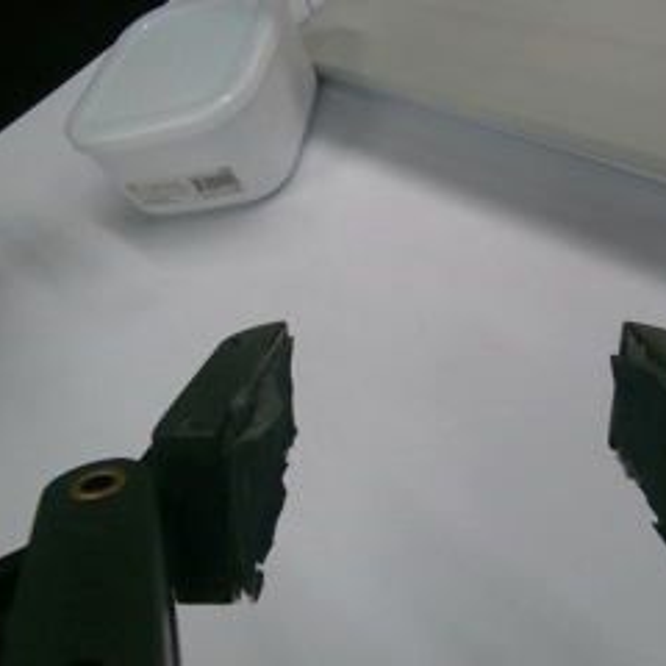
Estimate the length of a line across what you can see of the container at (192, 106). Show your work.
True span ≈ 12.6 cm
Edges: (76, 106), (312, 106)
Span in the image = 312 − 76 = 236 px
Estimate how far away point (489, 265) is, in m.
0.26
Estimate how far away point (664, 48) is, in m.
0.28
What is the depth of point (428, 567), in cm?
20.3
